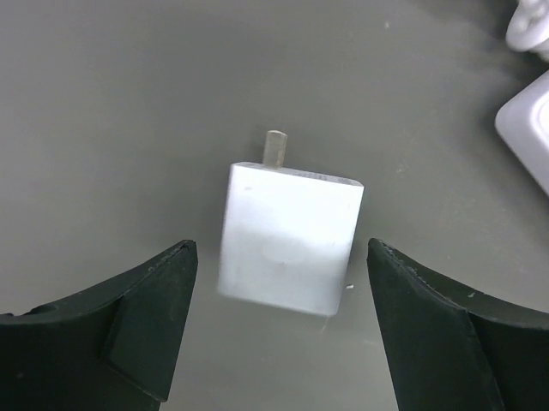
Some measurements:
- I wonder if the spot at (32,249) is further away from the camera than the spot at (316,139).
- yes
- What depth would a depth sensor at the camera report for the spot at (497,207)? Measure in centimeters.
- 15.1 cm
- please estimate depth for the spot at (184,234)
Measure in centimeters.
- 17.2 cm
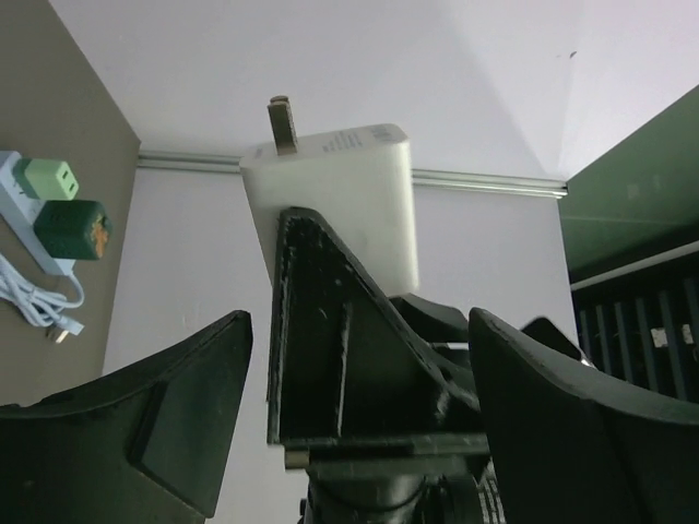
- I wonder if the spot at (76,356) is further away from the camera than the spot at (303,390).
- yes
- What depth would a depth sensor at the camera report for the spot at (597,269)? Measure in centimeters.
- 228.2 cm
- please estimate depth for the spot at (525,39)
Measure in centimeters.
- 58.5 cm
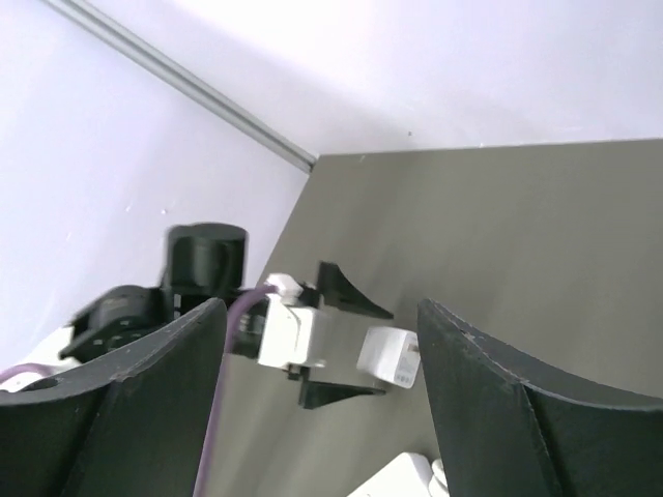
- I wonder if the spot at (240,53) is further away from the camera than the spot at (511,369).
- yes
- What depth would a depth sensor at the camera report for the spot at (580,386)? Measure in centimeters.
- 7.4 cm
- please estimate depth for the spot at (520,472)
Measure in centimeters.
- 7.1 cm
